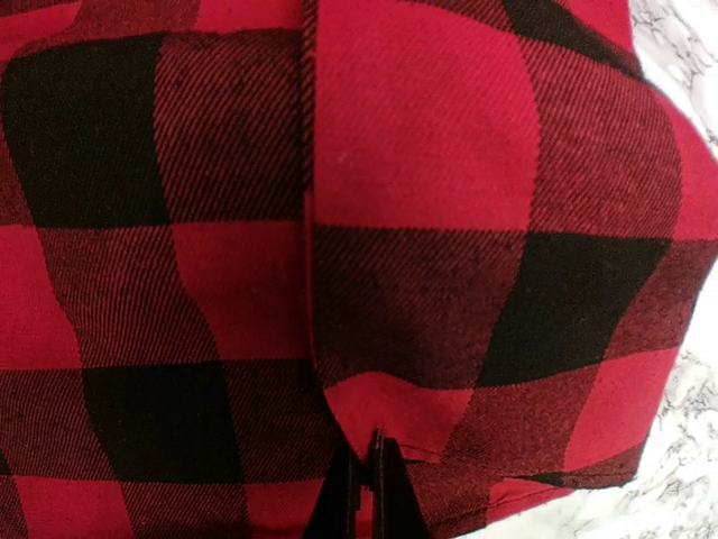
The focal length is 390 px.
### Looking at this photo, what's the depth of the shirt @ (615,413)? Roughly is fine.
9 cm

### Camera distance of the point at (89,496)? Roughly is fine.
8 cm

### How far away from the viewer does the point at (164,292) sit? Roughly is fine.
7 cm

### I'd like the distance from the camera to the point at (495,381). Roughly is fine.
8 cm

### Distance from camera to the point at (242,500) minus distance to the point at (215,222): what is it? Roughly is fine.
3 cm

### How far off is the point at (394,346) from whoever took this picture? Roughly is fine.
7 cm

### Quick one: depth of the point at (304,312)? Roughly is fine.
8 cm

